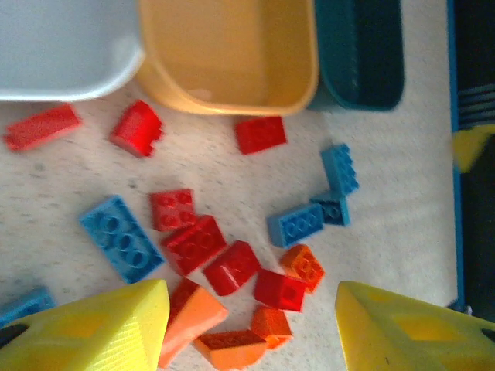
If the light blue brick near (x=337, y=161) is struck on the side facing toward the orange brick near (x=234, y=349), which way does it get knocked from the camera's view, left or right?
Right.
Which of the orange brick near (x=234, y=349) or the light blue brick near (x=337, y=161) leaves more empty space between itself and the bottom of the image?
The light blue brick.
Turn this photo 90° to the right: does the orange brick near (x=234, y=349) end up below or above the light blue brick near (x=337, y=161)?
Above.
